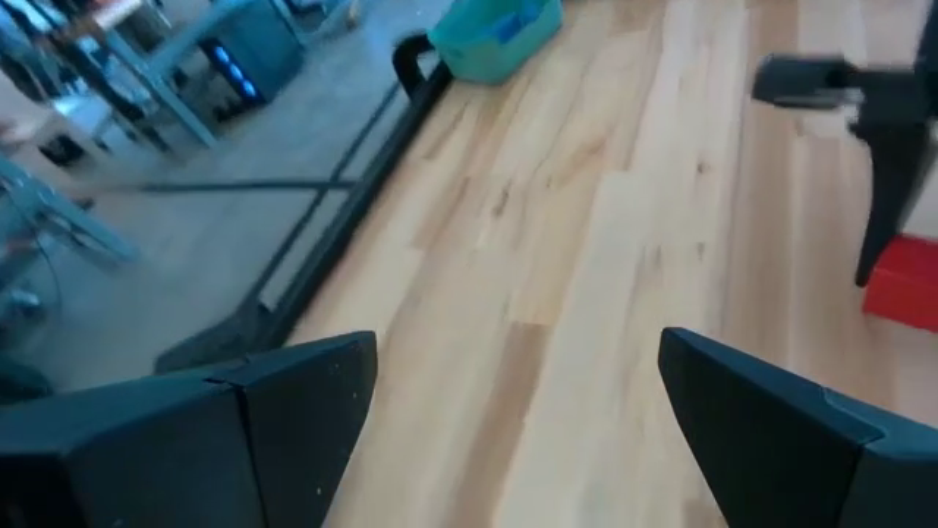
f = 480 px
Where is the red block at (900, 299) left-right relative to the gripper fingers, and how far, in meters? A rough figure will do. Right 0.20 m.
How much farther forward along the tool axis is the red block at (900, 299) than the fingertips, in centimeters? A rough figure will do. About 12 cm.
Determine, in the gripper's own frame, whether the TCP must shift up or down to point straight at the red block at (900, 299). Down.
